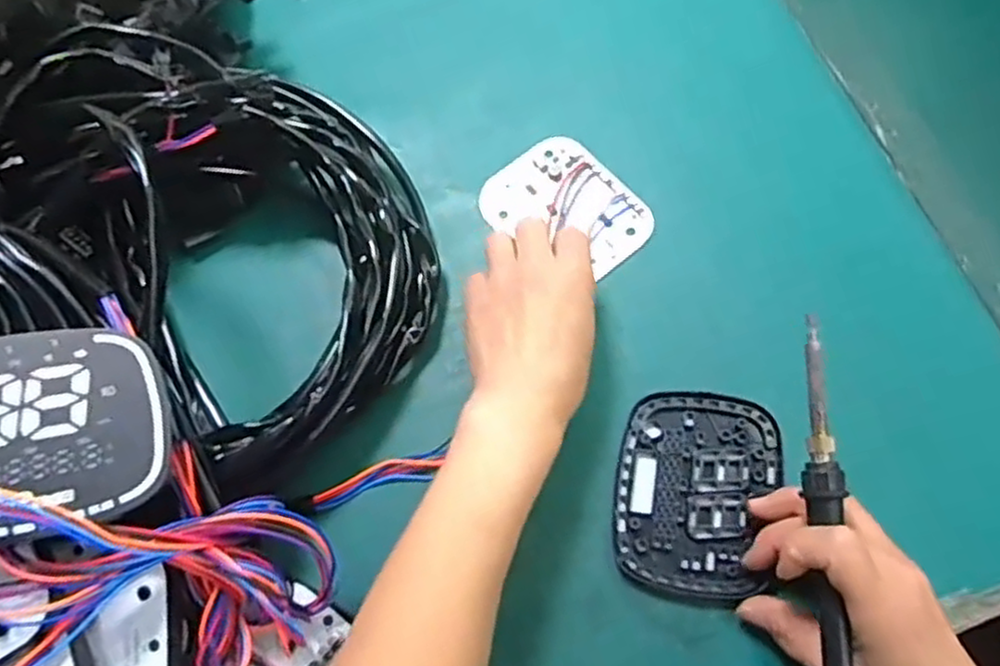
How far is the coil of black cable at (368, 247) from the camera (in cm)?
42.8
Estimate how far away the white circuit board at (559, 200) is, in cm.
47.1
